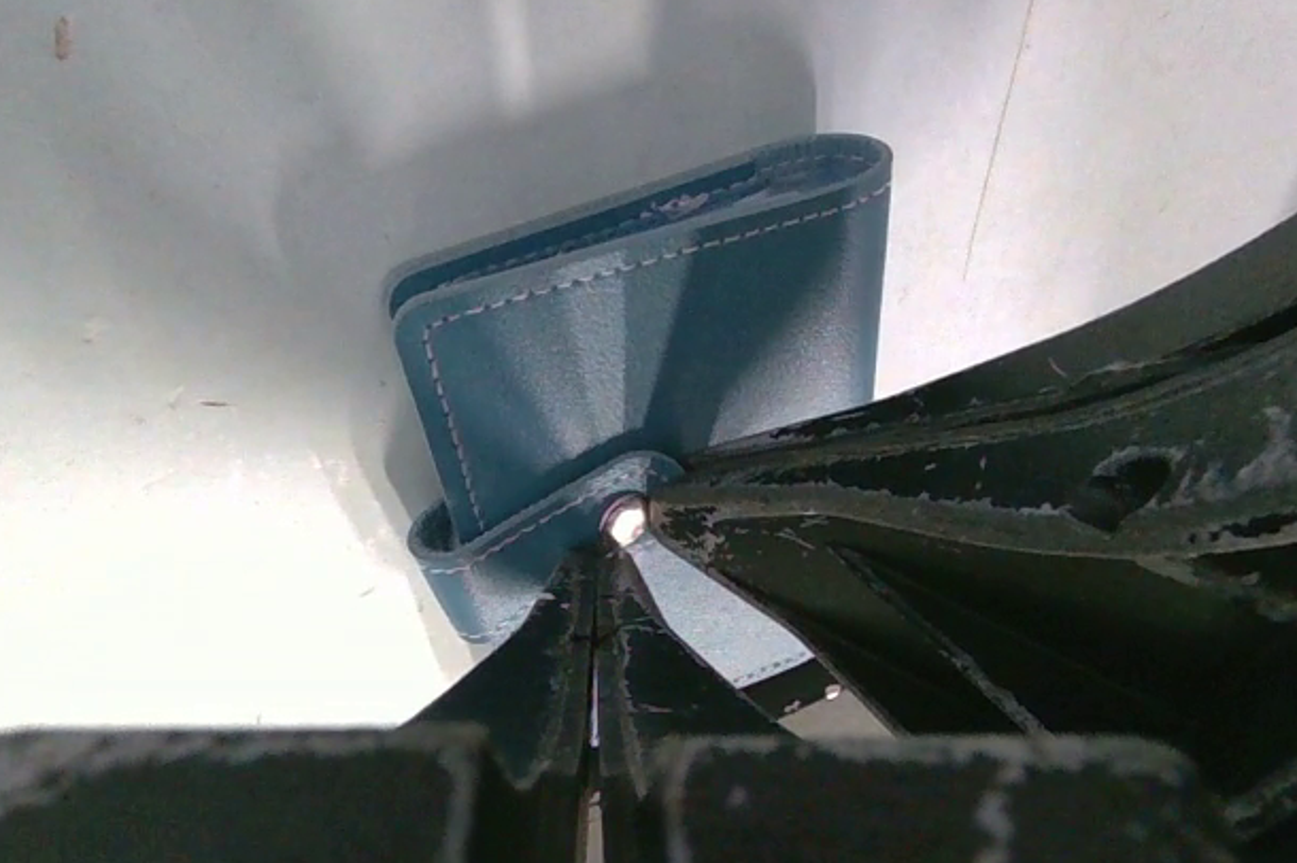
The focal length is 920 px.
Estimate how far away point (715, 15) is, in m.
0.12
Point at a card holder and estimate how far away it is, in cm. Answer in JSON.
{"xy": [655, 353], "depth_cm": 13.3}
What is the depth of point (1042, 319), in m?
0.19
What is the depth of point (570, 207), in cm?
12.9
